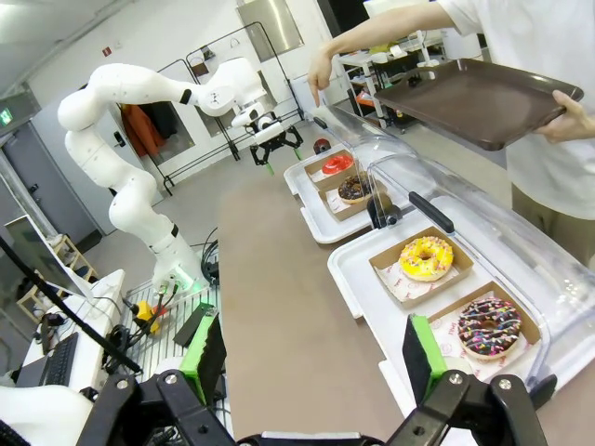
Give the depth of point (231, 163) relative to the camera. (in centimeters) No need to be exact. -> roughly 389 centimeters
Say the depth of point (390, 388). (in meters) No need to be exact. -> roughly 0.41 meters
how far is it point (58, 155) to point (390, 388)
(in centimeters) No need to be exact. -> roughly 460 centimeters
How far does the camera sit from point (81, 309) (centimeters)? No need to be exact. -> roughly 109 centimeters
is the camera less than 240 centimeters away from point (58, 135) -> nope
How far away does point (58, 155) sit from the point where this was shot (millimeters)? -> roughly 3488 millimeters
